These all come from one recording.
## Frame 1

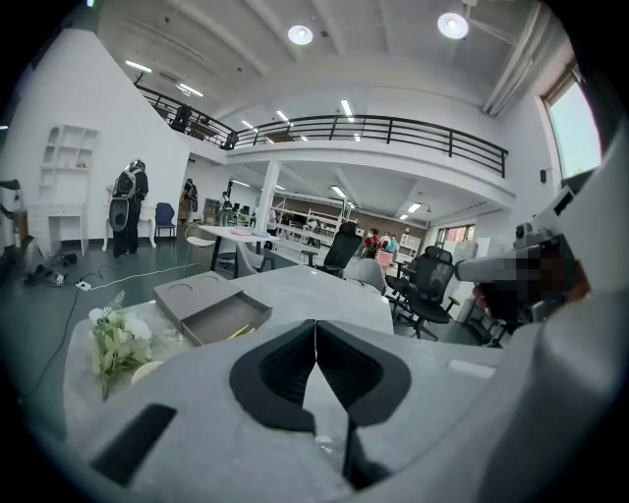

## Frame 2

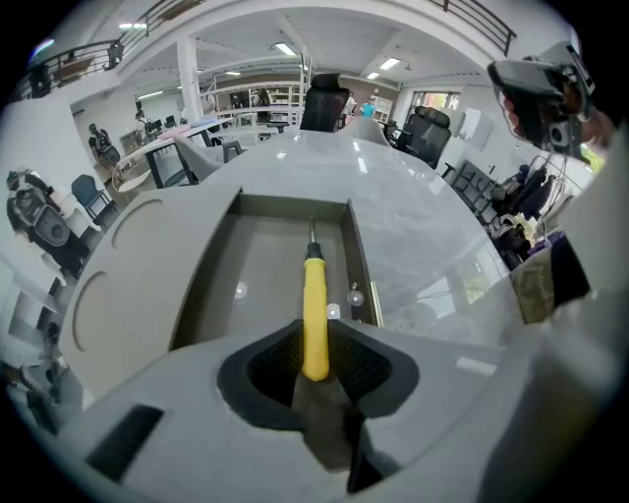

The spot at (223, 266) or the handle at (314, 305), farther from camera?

The spot at (223, 266).

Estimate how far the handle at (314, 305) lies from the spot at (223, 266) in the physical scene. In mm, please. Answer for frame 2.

102mm.

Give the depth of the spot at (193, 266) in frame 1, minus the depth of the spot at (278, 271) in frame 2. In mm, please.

1862mm.

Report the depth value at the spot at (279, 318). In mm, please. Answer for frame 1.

459mm.

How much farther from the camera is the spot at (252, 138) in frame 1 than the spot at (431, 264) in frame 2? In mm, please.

3855mm.

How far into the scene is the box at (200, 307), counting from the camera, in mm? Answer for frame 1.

328mm.

